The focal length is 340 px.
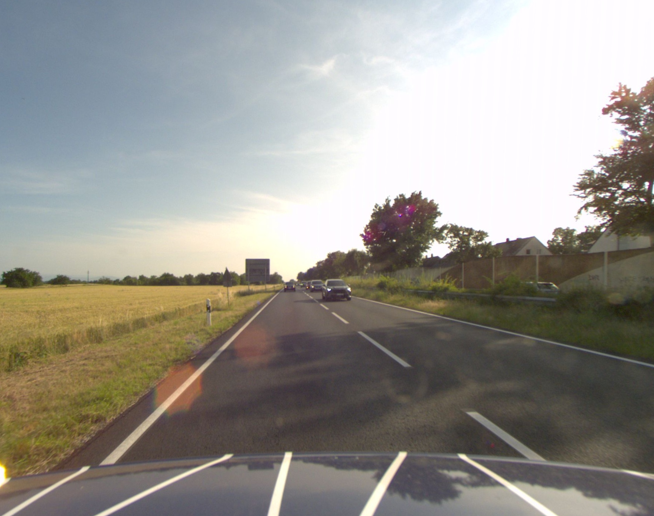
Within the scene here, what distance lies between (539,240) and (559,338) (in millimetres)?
70029

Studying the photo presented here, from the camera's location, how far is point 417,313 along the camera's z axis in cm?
1553

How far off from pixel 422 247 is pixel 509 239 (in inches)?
809

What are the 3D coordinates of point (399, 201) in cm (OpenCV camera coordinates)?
(1421, -1133, 7242)

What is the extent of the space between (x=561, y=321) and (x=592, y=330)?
2112mm

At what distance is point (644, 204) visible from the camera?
27703 mm

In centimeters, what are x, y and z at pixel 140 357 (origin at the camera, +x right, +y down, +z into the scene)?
(-427, 227, 711)

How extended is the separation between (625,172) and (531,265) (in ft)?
30.4

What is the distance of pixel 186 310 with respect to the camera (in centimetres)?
2092

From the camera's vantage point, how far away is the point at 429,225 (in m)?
70.5

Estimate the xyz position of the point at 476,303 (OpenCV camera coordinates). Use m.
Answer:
(6.44, 2.07, 15.66)

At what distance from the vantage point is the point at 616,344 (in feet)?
24.8

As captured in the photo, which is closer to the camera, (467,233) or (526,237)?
(467,233)

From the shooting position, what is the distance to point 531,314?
1239 cm

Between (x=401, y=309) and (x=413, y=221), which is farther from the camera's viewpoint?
(x=413, y=221)

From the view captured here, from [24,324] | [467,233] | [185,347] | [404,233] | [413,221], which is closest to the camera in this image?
[185,347]

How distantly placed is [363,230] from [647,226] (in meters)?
52.5

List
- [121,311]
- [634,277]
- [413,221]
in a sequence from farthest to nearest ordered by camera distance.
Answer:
[413,221] → [634,277] → [121,311]

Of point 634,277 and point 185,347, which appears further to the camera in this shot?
point 634,277

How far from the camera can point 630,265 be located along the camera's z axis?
76.1ft

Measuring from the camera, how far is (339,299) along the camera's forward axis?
2709cm

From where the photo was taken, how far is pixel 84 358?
8.04 meters

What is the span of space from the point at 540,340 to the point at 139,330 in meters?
14.2
